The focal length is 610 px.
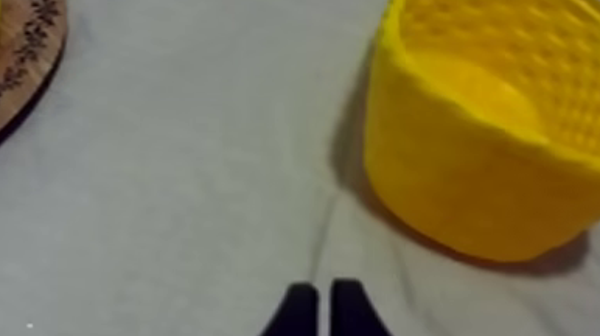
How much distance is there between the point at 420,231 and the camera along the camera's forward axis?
335mm

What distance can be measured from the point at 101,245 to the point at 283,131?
0.444 feet

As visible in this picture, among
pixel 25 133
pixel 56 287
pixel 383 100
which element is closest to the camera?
pixel 56 287

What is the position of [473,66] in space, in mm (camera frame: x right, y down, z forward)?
(138, -82, 465)

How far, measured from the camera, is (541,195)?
0.281 metres

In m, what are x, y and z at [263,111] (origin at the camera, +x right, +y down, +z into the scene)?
(-0.023, -0.035, 0.379)

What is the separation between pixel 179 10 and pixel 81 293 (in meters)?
0.234

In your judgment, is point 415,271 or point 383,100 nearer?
point 383,100

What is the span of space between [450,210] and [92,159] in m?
0.196

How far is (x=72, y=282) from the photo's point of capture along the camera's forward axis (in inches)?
10.70

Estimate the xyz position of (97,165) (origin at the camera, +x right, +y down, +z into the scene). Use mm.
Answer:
(-112, -1, 320)

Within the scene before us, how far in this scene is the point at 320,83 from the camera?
0.410 m

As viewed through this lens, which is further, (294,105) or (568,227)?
(294,105)

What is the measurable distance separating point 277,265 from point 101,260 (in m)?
0.089

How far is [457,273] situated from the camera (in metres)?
0.331

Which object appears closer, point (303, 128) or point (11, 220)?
point (11, 220)

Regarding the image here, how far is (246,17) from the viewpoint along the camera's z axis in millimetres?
439

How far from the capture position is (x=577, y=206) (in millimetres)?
285

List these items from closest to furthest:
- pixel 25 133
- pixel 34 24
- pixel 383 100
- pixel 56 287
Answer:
pixel 56 287, pixel 383 100, pixel 25 133, pixel 34 24

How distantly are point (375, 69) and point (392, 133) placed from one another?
34 mm

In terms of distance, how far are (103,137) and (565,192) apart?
0.821ft

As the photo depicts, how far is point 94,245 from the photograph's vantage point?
0.947 ft

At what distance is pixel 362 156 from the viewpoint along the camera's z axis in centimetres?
37.4
